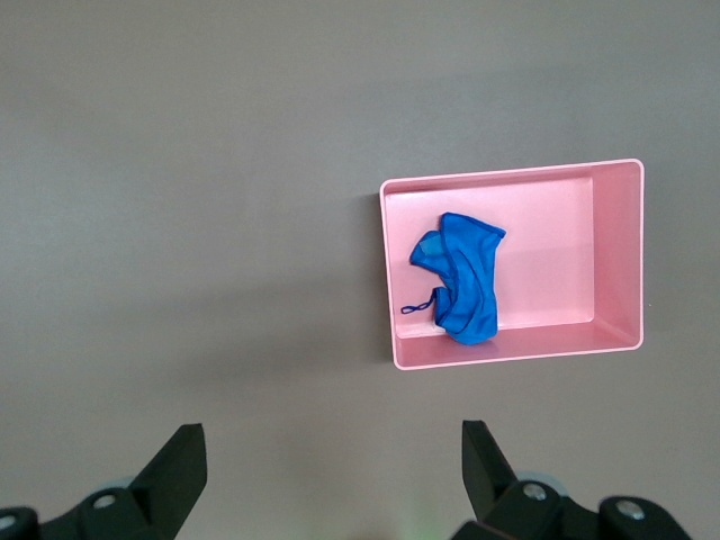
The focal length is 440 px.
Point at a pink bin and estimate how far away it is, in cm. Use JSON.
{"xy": [568, 263], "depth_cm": 63.9}
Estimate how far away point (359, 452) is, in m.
0.689
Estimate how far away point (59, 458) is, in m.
0.693
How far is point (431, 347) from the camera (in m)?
0.618
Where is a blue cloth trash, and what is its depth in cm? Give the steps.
Position in the image: (458, 252)
Endpoints: (447, 332), (466, 216)
Size in the image = sqrt((466 - 447)^2 + (332 - 216)^2) = 118 px
Physical size ≈ 16.5 cm
Depth = focal length * physical size / size in the image = 440 * 16.5 / 118 = 61.5 cm
